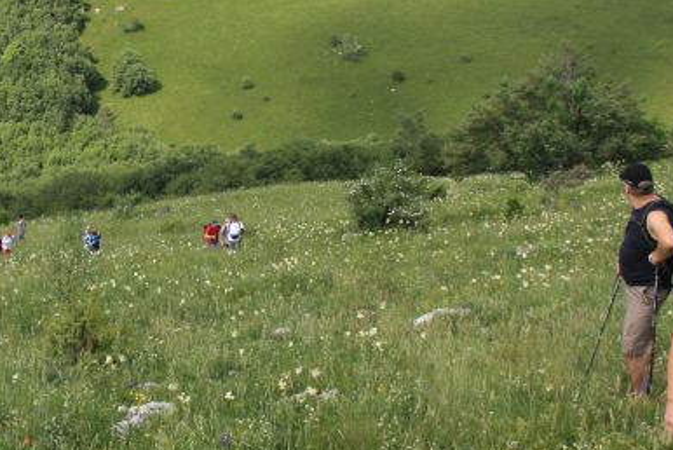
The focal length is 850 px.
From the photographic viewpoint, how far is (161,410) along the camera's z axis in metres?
7.30

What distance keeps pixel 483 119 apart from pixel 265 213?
2446cm

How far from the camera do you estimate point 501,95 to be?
186 ft

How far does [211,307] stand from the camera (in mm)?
12991

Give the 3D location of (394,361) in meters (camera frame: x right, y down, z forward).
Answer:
(0.52, 1.35, 8.81)

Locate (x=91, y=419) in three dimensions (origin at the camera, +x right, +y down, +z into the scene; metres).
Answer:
(-2.12, 1.69, 7.18)

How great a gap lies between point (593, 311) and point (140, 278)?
820 cm

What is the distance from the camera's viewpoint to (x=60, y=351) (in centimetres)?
942

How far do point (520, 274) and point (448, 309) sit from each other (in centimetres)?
311

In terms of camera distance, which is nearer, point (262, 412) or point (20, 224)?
point (262, 412)

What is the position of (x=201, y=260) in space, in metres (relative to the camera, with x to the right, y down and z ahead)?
(-2.94, 0.78, 18.21)

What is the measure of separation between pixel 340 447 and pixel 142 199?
44896 millimetres

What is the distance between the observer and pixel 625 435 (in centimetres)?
644

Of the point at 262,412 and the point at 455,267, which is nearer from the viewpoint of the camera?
the point at 262,412

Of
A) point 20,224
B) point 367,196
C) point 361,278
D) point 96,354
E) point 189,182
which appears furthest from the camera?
point 189,182

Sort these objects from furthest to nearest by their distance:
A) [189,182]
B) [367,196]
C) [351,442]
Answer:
[189,182], [367,196], [351,442]

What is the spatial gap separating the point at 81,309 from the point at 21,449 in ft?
11.8

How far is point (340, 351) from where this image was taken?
31.0 feet

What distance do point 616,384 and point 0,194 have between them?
71.0 m

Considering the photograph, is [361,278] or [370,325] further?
[361,278]

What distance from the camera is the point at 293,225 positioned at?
25400 mm

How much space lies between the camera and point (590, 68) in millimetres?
61754

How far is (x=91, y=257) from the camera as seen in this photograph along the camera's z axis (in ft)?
65.3
